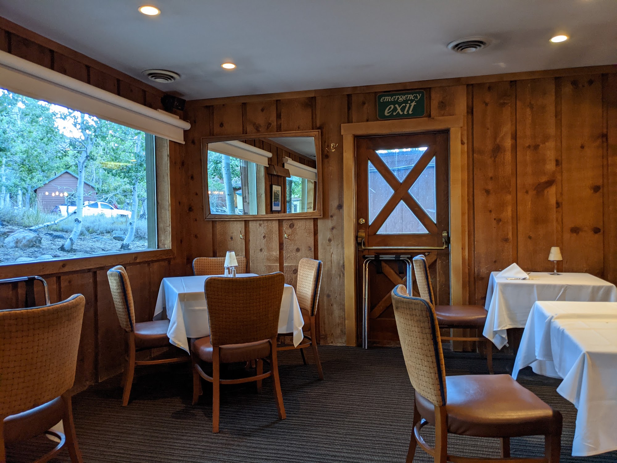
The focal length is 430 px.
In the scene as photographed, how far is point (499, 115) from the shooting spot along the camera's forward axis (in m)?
3.98

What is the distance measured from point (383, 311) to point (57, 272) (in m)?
2.93

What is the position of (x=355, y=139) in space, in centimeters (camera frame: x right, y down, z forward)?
(47, -93, 435)

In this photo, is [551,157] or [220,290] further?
[551,157]

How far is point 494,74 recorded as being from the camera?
393 centimetres

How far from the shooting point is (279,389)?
271 cm

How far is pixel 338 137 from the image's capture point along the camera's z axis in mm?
4312

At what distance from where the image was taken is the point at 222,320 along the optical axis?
8.09 ft

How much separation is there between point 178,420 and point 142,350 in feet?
2.60

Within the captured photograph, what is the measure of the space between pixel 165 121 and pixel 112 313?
1.85m

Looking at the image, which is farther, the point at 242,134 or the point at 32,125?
the point at 242,134

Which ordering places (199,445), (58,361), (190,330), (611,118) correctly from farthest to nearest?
(611,118)
(190,330)
(199,445)
(58,361)

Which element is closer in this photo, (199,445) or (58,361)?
(58,361)

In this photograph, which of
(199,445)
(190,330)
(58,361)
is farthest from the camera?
(190,330)

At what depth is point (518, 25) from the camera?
293 cm

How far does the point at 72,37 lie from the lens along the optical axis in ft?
9.87

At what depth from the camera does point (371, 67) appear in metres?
3.73

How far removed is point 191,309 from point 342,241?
1.87 m

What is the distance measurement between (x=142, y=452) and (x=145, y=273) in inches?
75.7

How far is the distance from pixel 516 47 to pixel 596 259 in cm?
197

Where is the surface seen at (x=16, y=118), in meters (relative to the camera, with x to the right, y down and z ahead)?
(-1.96, -0.75, 2.89)

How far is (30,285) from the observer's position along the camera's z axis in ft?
9.08

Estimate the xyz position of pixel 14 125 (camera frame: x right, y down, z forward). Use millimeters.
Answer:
(-1969, -709, 2877)
